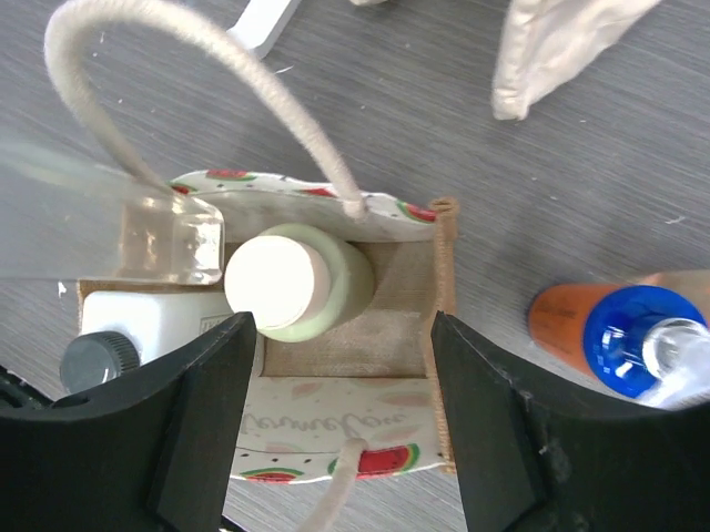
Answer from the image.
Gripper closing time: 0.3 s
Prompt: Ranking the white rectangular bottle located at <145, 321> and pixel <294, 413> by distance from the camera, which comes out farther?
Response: I think pixel <294, 413>.

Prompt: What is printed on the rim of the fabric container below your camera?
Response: The rim is printed with red and green watermelon slices on a white background.

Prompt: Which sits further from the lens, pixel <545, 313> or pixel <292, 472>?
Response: Farther: pixel <545, 313>

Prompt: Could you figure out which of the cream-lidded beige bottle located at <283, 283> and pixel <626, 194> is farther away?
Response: Pixel <626, 194>, by depth.

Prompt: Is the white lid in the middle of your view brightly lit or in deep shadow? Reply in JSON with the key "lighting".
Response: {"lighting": "brightly lit"}

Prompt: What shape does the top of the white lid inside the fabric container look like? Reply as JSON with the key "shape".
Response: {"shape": "round"}

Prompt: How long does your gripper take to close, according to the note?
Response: 0.3 s

